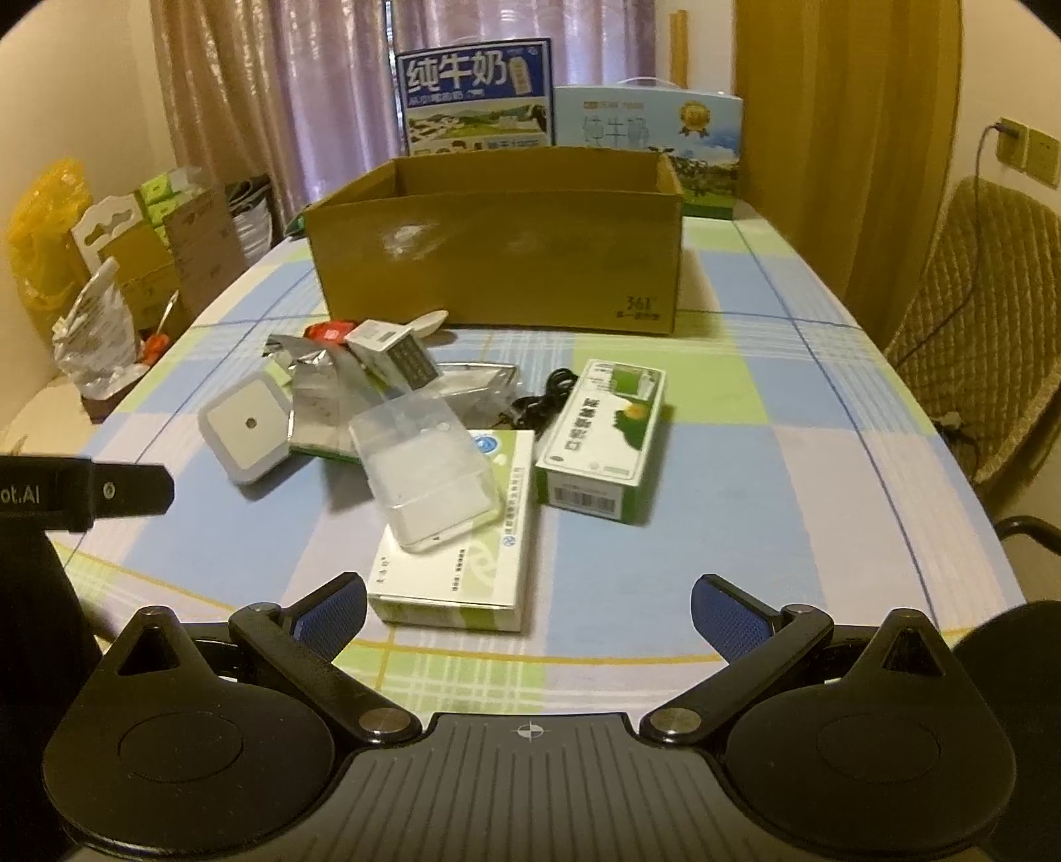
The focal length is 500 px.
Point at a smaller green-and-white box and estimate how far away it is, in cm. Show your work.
Position in the image: (595, 456)
Endpoints: (553, 427), (650, 448)
Apparent size = √((650 − 553)² + (448 − 427)²) = 99 px
Physical size ≈ 5.7 cm
Depth = focal length × physical size / apparent size = 500 × 5.7 / 99 = 28.8 cm
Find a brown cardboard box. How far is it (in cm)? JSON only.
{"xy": [569, 237], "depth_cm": 37.1}
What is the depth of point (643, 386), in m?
0.316
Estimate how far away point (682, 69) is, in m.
0.851
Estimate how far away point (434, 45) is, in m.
1.164
